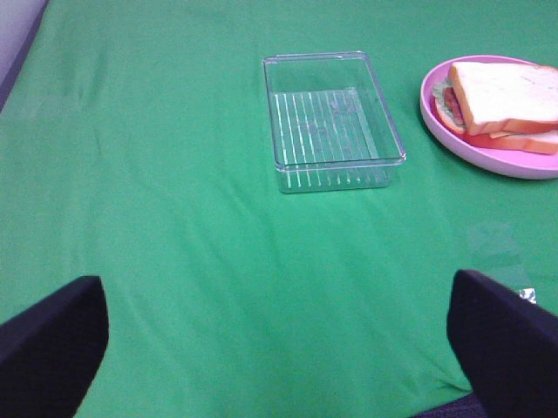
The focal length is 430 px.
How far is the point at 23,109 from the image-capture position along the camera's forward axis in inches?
21.20

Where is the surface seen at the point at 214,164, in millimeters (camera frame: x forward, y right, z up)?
(487, -71, 29)

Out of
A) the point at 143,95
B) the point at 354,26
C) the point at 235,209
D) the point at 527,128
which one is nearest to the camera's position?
the point at 235,209

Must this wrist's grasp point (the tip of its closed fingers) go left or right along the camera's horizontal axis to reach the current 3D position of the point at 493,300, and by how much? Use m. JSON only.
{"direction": "right", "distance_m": 0.050}

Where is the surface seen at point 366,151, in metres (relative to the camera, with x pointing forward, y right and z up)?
(0.503, 0.104, 0.045)

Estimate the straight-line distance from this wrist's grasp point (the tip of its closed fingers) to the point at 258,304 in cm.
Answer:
26.9

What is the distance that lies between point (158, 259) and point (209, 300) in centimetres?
6.7

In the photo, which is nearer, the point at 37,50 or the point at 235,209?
the point at 235,209

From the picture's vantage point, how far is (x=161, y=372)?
1.127 feet

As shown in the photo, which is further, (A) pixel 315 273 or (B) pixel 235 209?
(B) pixel 235 209

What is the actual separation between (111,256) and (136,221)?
1.70 inches

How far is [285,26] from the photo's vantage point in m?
0.67

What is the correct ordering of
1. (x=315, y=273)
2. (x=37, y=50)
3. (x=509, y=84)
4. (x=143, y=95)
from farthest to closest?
(x=37, y=50)
(x=143, y=95)
(x=509, y=84)
(x=315, y=273)

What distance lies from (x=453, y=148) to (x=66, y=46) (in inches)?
21.47

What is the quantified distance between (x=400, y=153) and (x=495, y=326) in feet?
1.17

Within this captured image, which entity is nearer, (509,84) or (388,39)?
(509,84)

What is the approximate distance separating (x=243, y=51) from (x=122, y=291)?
1.279 feet

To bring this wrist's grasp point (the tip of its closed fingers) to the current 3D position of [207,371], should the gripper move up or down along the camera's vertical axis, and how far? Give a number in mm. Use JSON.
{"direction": "down", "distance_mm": 113}

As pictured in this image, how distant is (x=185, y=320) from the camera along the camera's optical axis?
1.215ft

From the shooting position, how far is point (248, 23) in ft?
2.22

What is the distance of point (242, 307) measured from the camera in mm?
378

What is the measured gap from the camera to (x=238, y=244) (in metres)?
0.42

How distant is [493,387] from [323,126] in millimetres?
444

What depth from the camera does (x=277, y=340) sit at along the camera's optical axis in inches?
14.17

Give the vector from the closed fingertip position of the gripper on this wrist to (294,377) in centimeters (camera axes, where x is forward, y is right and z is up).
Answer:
(22.1, 1.3, -11.7)

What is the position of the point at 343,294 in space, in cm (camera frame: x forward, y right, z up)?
(38.8, 5.9, -9.4)

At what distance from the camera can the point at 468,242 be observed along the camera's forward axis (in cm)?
42.6
